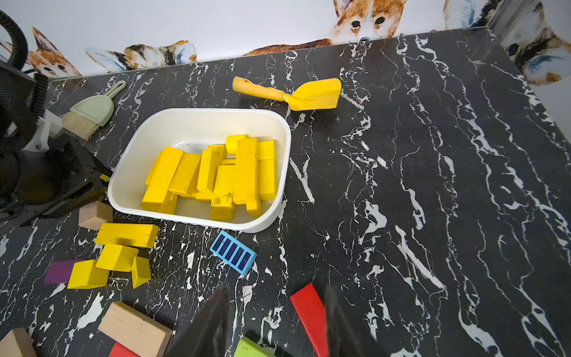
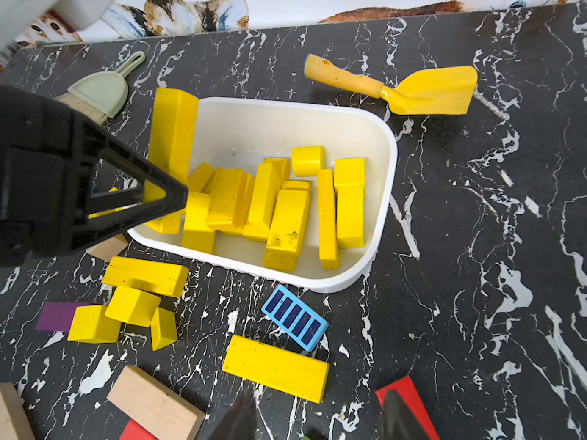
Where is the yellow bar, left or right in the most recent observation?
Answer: left
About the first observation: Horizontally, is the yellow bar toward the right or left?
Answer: left
